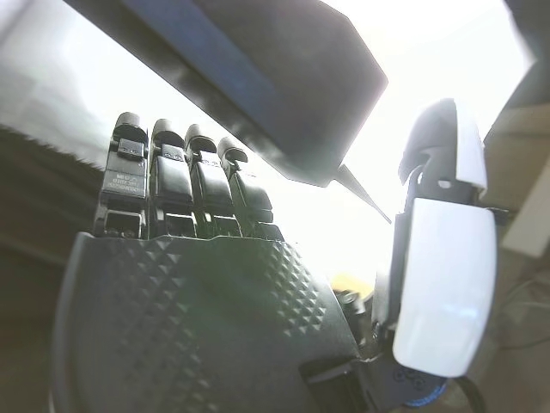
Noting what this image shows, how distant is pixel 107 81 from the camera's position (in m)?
0.34

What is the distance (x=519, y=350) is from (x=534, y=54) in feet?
5.90

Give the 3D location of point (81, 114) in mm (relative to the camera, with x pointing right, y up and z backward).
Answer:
(-252, 139, -348)

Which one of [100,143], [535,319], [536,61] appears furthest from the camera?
[535,319]

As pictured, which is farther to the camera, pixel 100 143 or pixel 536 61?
pixel 536 61

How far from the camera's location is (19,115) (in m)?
0.33

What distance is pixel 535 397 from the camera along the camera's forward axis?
1598mm

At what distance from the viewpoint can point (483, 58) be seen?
0.59m

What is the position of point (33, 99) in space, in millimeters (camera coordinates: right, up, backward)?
(-293, 150, -324)

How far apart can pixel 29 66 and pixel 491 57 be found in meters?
0.82

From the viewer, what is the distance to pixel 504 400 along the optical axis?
63.72 inches

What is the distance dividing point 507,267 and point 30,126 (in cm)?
206.1

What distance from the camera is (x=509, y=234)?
1.60 metres

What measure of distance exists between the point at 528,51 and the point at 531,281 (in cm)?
152.8

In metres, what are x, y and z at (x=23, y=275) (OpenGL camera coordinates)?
(-0.461, -0.086, -0.491)

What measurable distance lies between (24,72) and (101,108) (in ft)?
0.27

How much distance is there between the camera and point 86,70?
1.070 feet

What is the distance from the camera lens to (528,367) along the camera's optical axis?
1680mm

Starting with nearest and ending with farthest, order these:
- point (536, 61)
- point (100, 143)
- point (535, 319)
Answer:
point (100, 143) < point (536, 61) < point (535, 319)

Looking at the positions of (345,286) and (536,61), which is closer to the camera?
(345,286)

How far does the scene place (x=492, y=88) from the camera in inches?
25.38

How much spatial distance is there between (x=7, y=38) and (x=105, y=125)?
0.12m
